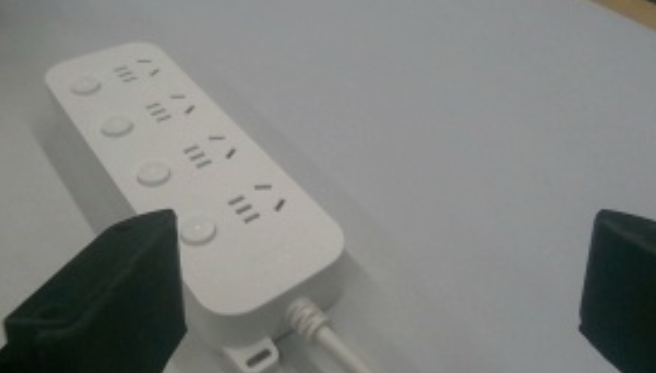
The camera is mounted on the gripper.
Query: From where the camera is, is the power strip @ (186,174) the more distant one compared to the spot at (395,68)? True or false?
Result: false
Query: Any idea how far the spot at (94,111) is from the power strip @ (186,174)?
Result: Around 71 mm.
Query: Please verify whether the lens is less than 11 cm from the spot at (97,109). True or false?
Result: false
